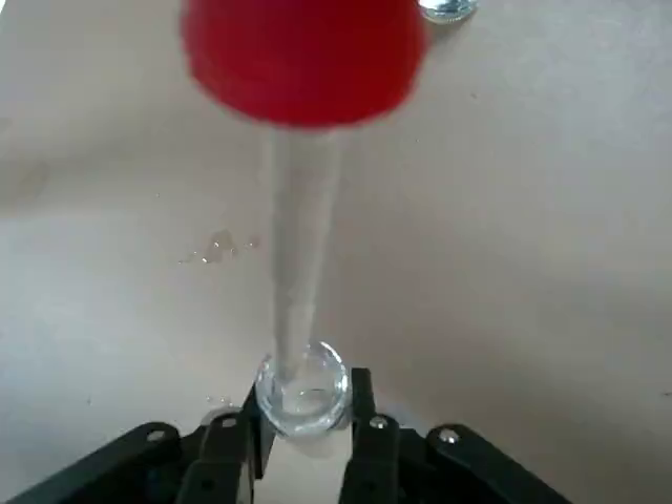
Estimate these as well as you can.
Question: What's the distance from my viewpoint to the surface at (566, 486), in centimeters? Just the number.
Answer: 28.6

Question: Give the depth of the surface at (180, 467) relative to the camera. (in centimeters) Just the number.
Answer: 8.3

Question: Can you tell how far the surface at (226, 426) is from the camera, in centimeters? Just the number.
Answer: 10.6

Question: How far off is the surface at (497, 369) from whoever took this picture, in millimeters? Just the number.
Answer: 299

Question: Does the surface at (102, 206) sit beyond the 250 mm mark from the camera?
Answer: yes

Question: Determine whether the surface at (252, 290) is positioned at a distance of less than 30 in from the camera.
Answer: yes

